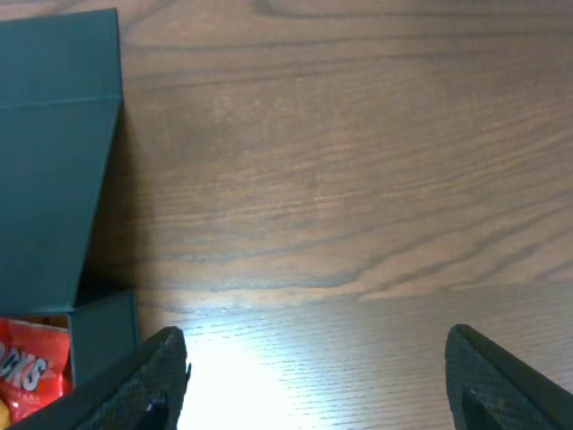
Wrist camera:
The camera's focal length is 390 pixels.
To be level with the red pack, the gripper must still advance 0.138 meters.
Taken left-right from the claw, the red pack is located 0.209 meters to the left.
